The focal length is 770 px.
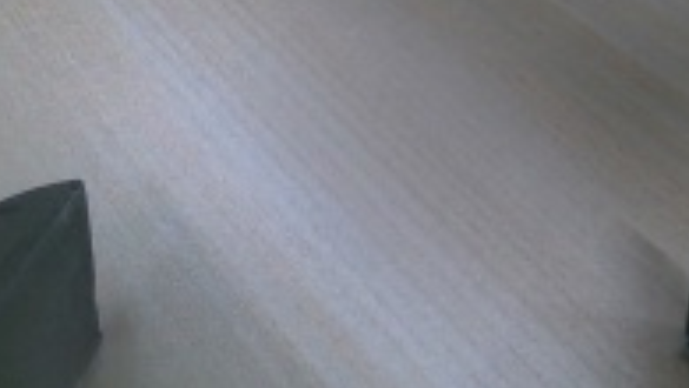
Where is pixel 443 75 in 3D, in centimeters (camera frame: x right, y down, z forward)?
(1.6, -1.9, 12.3)

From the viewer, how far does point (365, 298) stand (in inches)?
4.16

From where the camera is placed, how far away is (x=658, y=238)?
11.0 centimetres

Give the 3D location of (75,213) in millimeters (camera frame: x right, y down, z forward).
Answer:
(-29, 2, 83)

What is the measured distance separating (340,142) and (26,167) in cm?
4.8

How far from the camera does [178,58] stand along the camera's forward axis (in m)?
0.124

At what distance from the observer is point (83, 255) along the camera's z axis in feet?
0.281

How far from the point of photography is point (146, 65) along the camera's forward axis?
0.123m

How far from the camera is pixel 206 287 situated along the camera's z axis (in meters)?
0.106

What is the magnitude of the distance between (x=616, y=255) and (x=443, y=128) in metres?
0.031

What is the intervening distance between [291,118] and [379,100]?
0.56 inches

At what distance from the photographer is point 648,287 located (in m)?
0.107

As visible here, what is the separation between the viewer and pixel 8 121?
11.8cm

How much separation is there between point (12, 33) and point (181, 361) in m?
0.065

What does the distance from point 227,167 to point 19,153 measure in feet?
0.106

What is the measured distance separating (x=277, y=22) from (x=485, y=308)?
58 millimetres

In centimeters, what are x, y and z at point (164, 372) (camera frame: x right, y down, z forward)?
(-2.4, 2.3, 10.1)

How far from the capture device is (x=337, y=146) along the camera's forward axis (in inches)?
4.59
